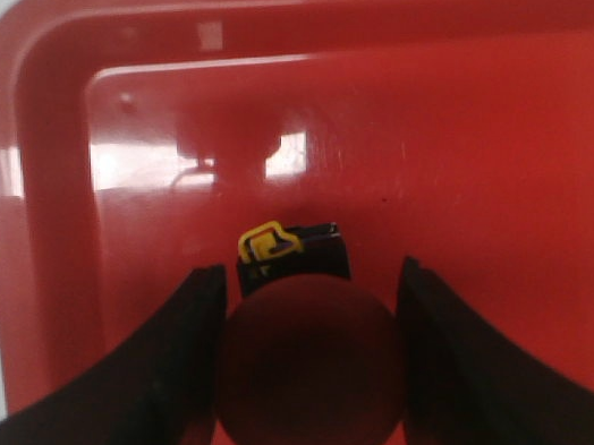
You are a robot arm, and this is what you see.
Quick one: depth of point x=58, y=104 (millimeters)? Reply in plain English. By my estimate, point x=58, y=104 is 185 millimetres from the camera.
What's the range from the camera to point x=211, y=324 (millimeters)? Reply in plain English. In camera coordinates, point x=211, y=324 has a depth of 109 millimetres.
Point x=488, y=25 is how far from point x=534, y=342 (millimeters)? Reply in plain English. The straight-line distance between point x=534, y=342 and point x=488, y=25 is 125 millimetres.
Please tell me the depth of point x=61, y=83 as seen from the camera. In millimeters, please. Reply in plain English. The camera is separated from point x=61, y=83 by 185 millimetres.
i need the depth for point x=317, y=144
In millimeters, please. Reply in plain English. The range from the camera to point x=317, y=144 is 207 millimetres.
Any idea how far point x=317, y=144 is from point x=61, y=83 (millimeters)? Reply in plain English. In the real scene, point x=317, y=144 and point x=61, y=83 are separated by 90 millimetres, point to point.
